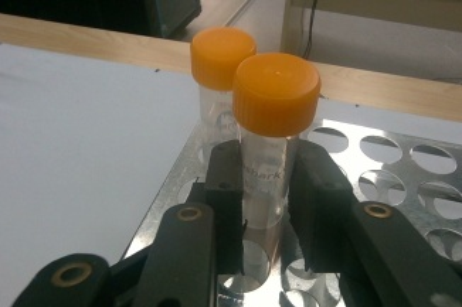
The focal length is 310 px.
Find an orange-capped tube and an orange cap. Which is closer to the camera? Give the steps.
Orange-capped tube: at (224, 45), depth ≈ 9.3 cm
Orange cap: at (278, 81), depth ≈ 6.3 cm
Comparison: 6.3 < 9.3
Closer to the camera: orange cap
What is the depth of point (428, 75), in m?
1.591
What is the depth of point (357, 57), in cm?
170.2
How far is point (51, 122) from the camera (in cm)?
26.2
